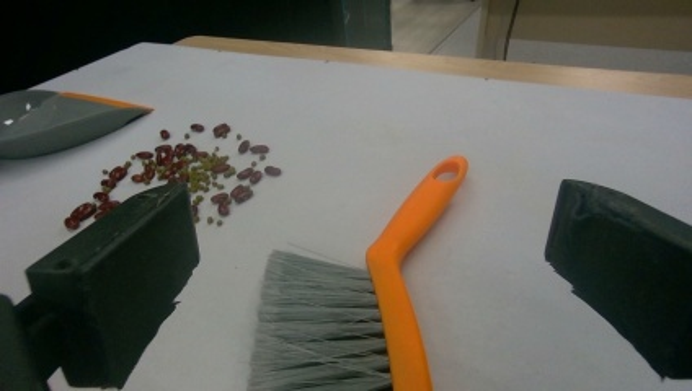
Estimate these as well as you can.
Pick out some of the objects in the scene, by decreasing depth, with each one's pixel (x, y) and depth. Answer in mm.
gray dustpan: [33, 123]; 414 mm
red bean: [219, 131]; 349 mm
red bean: [82, 212]; 276 mm
red bean: [70, 222]; 268 mm
orange brush: [323, 325]; 184 mm

